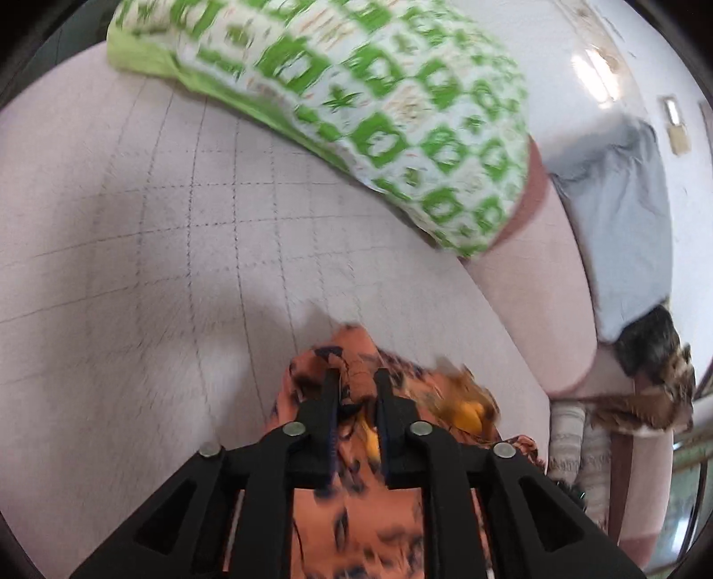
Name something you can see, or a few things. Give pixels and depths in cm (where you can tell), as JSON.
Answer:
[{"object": "grey cloth", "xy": [624, 232]}, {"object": "green-and-white patterned garment", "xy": [379, 116], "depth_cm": 16.7}, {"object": "pale checked bed cover", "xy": [156, 232], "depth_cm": 12.9}, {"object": "orange garment", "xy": [357, 526], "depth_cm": 13.1}, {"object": "dark brown patterned cloth", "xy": [674, 393]}]

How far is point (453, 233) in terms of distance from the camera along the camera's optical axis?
0.275 metres

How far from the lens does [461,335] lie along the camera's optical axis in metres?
0.346

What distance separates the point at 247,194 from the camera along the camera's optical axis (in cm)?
17.9

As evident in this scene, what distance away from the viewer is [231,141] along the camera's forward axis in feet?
0.584

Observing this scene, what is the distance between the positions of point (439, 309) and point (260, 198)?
0.233m

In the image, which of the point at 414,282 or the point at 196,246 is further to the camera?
the point at 414,282

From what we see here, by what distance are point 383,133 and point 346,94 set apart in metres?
0.044

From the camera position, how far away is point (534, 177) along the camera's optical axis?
0.362 meters

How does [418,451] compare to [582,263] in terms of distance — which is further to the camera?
[582,263]

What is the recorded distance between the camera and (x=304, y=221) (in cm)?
21.1

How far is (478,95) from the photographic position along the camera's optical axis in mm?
172

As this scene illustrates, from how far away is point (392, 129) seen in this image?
177 millimetres

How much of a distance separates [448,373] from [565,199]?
0.468 m

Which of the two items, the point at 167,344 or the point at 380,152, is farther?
the point at 380,152

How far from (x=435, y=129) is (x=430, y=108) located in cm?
1.9

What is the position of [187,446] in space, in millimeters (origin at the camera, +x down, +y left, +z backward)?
(76, 91, -114)

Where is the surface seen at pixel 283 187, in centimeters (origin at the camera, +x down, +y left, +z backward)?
(-9.7, 5.9, -20.3)
